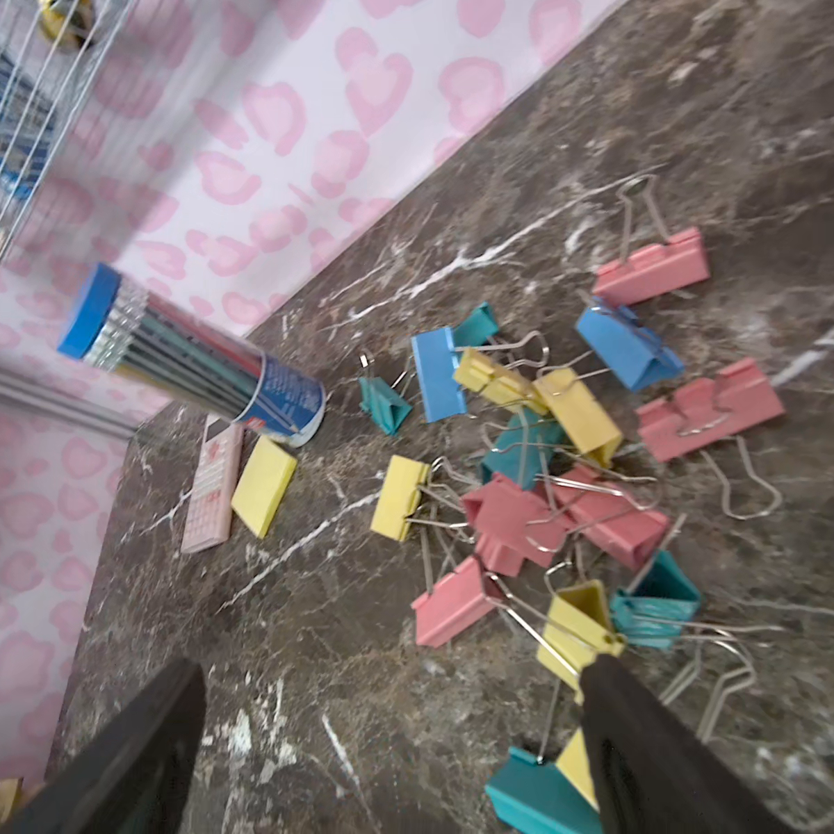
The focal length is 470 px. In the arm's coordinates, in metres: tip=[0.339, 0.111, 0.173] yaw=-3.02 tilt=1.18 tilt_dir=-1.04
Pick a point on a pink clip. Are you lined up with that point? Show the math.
Pink clip: pixel (711, 409)
Where the gripper would land, going straight down: (657, 709)
Gap right in the image ≈ 0.058 m
Gap up in the image ≈ 0.103 m
Image right, in the arm's axes = (cos(yaw), sin(yaw)) = (cos(-3.02), sin(-3.02)) = (-0.993, -0.121)
Image up, in the arm's axes = (-sin(yaw), cos(yaw)) = (0.121, -0.993)
Move = gap right × image right + gap up × image up = 0.058 × (-0.993, -0.121) + 0.103 × (0.121, -0.993) = (-0.045, -0.109) m
New position = tip + move = (0.339, 0.111) + (-0.045, -0.109) = (0.294, 0.002) m
Length of the move = √((-0.045)² + (-0.109)²) = 0.118 m
Lined up (within 0.02 m)? 0.118 ≥ 0.02, so no
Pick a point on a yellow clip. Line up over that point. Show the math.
Yellow clip: pixel (405, 476)
Where the gripper would land, going straight down: (657, 709)
Gap right in the image ≈ -0.117 m
Gap up in the image ≈ 0.129 m
Image right, in the arm's axes = (cos(yaw), sin(yaw)) = (cos(-3.02), sin(-3.02)) = (-0.993, -0.121)
Image up, in the arm's axes = (-sin(yaw), cos(yaw)) = (0.121, -0.993)
Move = gap right × image right + gap up × image up = -0.117 × (-0.993, -0.121) + 0.129 × (0.121, -0.993) = (0.132, -0.114) m
New position = tip + move = (0.339, 0.111) + (0.132, -0.114) = (0.471, -0.003) m
Length of the move = √(0.132² + (-0.114)²) = 0.174 m
Already lined up (within 0.02 m)? 0.174 ≥ 0.02, so no
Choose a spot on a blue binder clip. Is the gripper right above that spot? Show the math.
Blue binder clip: pixel (627, 345)
Where the gripper would land, going straight down: (657, 709)
Gap right in the image ≈ 0.037 m, ignoring height (the point only appears left of the landing spot because of the viewpoint)
Gap up in the image ≈ 0.145 m
Image right, in the arm's axes = (cos(yaw), sin(yaw)) = (cos(-3.02), sin(-3.02)) = (-0.993, -0.121)
Image up, in the arm's axes = (-sin(yaw), cos(yaw)) = (0.121, -0.993)
Move = gap right × image right + gap up × image up = 0.037 × (-0.993, -0.121) + 0.145 × (0.121, -0.993) = (-0.019, -0.148) m
New position = tip + move = (0.339, 0.111) + (-0.019, -0.148) = (0.320, -0.037) m
Length of the move = √((-0.019)² + (-0.148)²) = 0.149 m
Lined up (within 0.02 m)? 0.149 ≥ 0.02, so no
